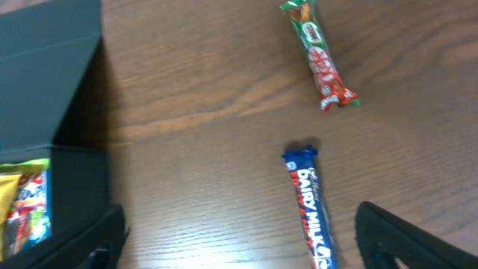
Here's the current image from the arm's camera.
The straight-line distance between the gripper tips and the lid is 42.2 cm.
